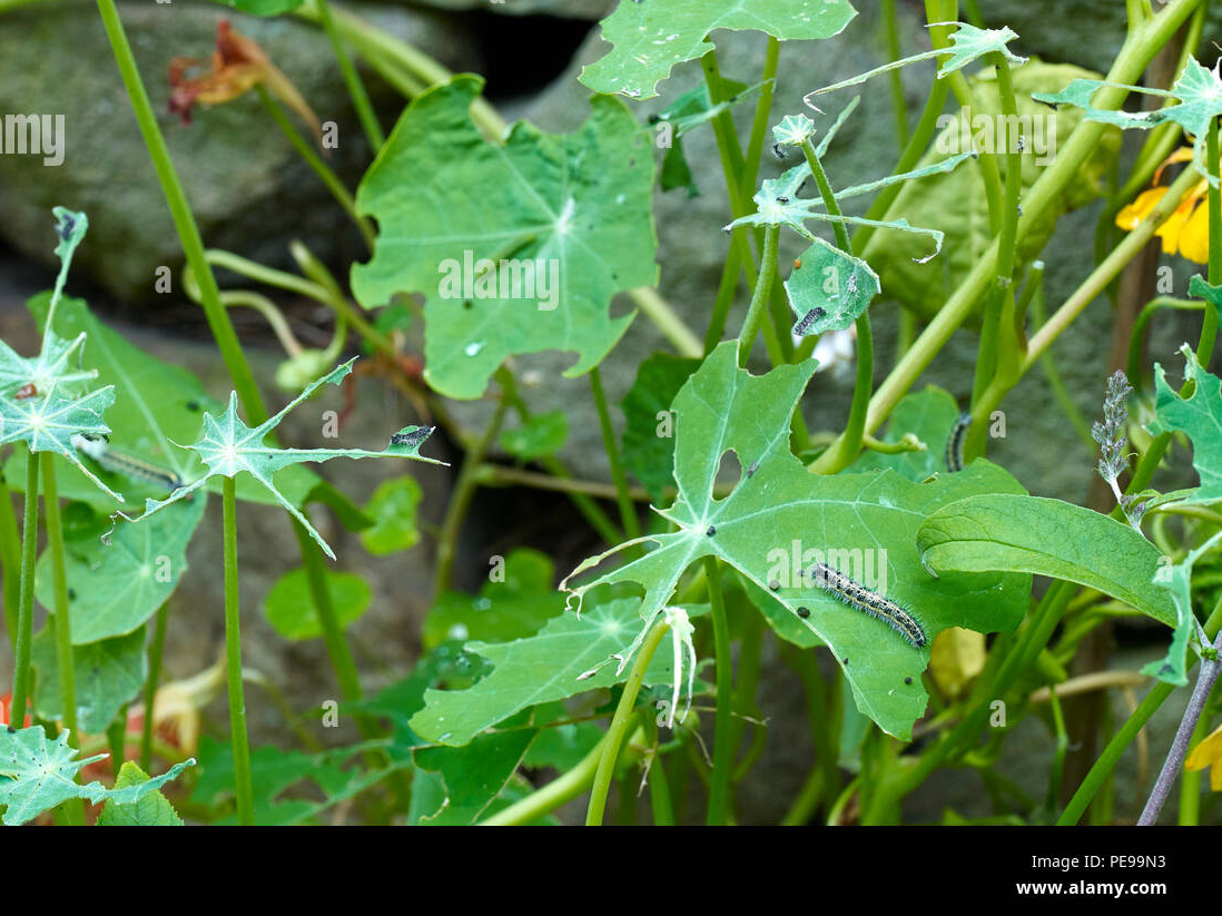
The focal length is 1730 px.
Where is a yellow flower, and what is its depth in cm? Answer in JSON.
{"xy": [1180, 218], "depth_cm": 58.2}
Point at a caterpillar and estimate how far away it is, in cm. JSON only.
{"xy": [869, 603], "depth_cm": 47.6}
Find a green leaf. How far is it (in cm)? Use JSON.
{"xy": [807, 537], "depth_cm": 49.1}
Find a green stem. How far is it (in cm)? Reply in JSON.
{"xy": [188, 230], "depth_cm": 56.5}
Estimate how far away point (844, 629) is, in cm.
47.5
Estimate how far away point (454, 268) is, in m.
0.65
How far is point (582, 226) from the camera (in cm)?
64.9
